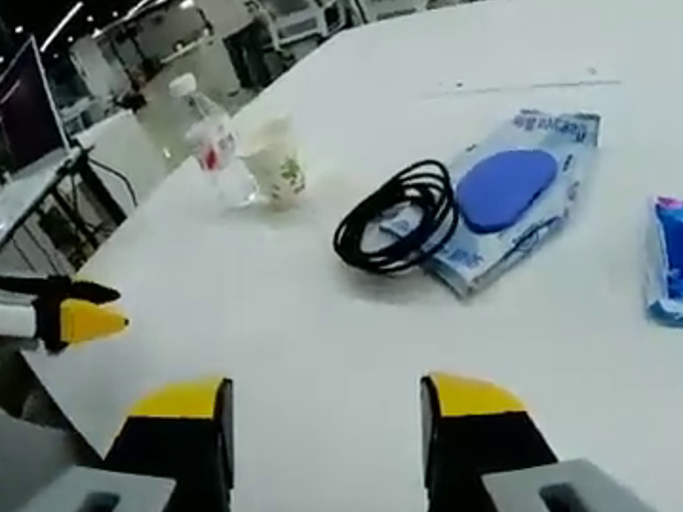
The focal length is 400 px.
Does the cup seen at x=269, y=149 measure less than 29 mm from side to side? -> No
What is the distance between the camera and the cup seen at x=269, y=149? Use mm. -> 402 mm
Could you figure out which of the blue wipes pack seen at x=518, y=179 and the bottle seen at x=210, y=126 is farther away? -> The bottle
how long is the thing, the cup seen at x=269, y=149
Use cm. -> 9.4 cm
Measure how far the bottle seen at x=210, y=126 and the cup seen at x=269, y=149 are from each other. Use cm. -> 8.8 cm
